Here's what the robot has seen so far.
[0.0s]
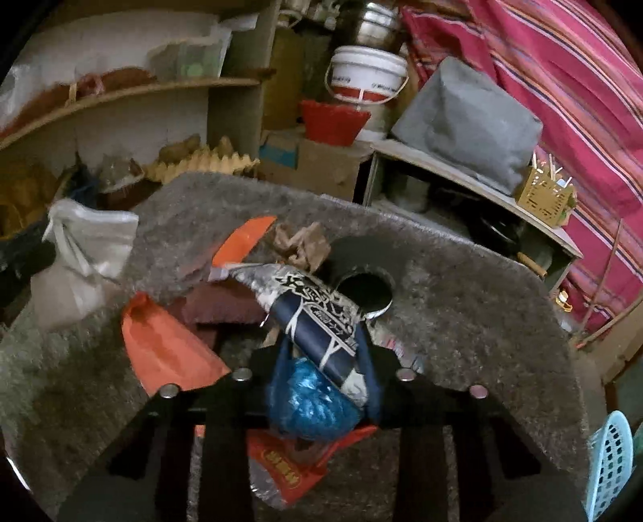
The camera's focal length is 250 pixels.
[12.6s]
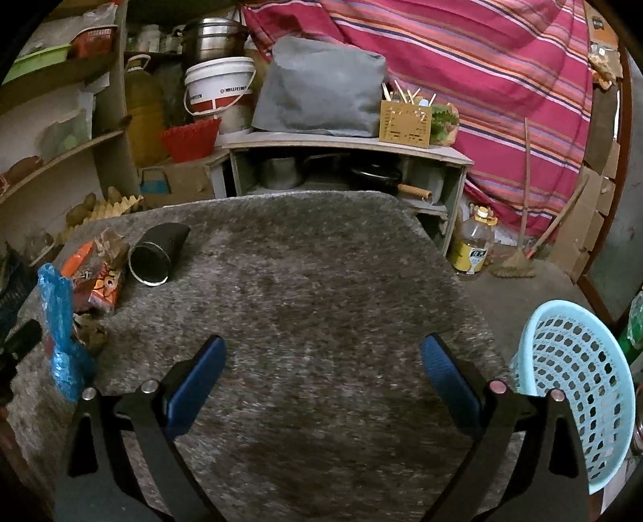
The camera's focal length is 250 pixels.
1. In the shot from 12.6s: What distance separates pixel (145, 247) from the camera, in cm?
22.8 centimeters.
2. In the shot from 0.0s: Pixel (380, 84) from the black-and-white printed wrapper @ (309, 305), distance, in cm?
90.0 centimeters.
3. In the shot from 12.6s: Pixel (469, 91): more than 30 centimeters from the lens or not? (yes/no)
Yes.
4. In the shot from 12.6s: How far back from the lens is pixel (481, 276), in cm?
101.5 centimeters.
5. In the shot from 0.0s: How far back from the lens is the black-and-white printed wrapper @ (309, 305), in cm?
11.5 centimeters.
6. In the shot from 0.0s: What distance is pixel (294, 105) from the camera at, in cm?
78.3 centimeters.
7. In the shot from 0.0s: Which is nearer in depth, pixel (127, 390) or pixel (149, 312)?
Pixel (127, 390).
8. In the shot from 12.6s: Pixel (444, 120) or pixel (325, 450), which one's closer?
Pixel (325, 450).
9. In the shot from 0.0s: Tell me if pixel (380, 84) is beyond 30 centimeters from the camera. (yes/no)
Yes.
